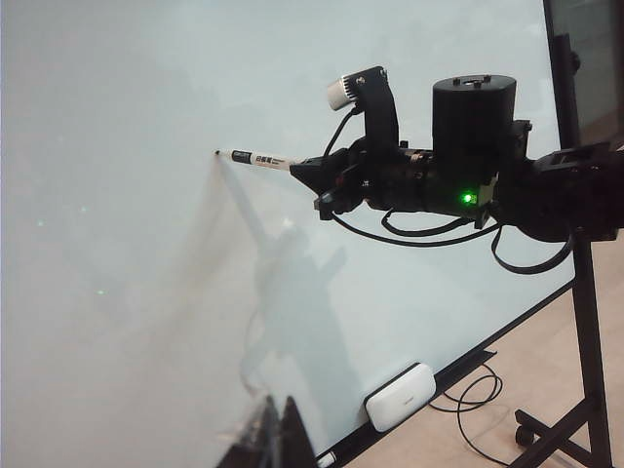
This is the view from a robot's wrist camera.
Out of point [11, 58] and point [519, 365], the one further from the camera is point [519, 365].
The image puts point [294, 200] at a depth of 0.598 m.
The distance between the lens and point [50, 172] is 0.464 m.
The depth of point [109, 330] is 0.521 m.
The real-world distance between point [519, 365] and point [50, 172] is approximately 1.679 m.
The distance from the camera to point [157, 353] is 0.552 m.
